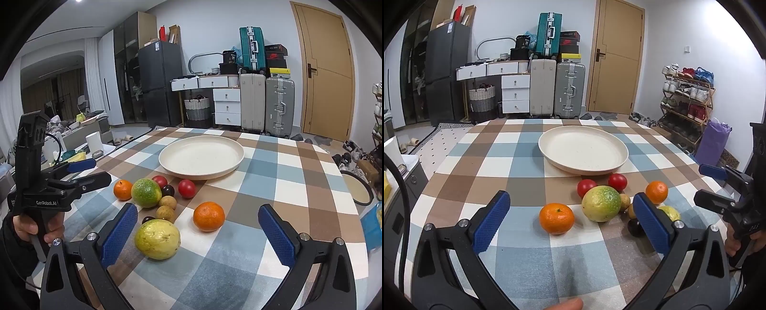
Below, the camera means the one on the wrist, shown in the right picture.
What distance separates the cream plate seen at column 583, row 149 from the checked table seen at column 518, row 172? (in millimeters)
159
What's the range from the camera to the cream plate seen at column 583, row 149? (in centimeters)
34.3
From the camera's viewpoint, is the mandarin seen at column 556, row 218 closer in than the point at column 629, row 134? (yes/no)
Yes.
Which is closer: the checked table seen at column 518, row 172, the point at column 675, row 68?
checked table seen at column 518, row 172
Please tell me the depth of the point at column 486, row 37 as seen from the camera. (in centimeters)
137.6
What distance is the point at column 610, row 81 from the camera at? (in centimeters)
215.0
